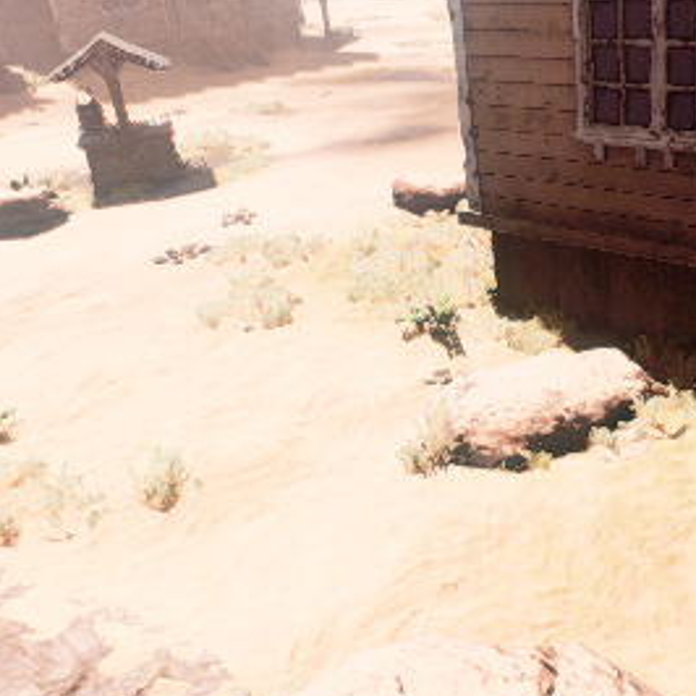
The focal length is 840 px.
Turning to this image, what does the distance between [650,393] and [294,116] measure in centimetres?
1388

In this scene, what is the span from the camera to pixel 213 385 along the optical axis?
7.89 meters

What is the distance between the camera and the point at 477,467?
5.98 meters

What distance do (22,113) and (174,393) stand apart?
687 inches

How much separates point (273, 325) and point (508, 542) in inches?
165

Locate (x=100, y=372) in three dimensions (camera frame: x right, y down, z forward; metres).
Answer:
(-2.15, 0.19, 8.52)

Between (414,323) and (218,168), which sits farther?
(218,168)

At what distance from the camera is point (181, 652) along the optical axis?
192 inches

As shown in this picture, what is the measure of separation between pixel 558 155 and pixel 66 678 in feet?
16.6

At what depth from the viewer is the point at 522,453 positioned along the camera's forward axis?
18.9ft

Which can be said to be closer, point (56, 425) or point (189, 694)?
point (189, 694)

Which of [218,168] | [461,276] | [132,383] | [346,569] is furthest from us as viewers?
[218,168]

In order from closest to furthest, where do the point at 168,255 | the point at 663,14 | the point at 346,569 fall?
the point at 346,569
the point at 663,14
the point at 168,255

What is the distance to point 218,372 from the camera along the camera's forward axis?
26.5ft

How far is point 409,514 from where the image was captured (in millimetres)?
5691

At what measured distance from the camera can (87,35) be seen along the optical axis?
27.5 metres

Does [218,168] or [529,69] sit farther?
[218,168]

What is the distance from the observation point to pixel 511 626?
460cm

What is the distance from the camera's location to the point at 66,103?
23.6 m

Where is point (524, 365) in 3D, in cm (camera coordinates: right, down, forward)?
(149, 13, 682)

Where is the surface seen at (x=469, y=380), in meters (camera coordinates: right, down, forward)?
(1.05, 0.26, 6.97)

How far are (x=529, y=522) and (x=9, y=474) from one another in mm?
3859

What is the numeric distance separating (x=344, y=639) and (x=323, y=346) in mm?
3732
